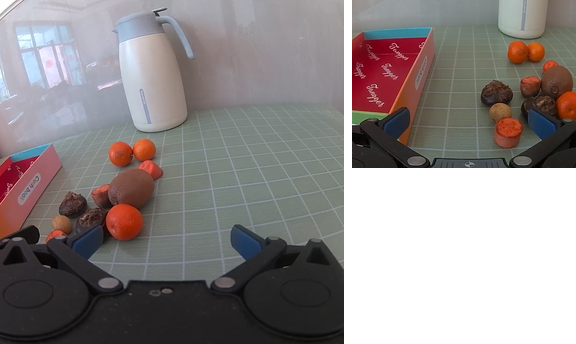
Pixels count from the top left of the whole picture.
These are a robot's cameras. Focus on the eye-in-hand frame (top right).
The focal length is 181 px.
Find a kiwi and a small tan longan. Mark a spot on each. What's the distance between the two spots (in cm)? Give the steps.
Kiwi: pixel (556, 82), depth ~ 22.2 cm
Small tan longan: pixel (500, 112), depth ~ 19.9 cm
Difference in the image plane ~ 8.7 cm
Depth difference = 22.2 - 19.9 = 2.3 cm
Distance = sqrt(difference in the image plane**2 + depth difference**2) = sqrt(8.7**2 + 2.3**2) = 9.0 cm
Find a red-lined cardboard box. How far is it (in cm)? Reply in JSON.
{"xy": [356, 67], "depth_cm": 31.9}
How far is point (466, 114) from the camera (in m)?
0.227
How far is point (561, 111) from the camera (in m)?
0.195
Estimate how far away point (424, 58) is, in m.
0.275
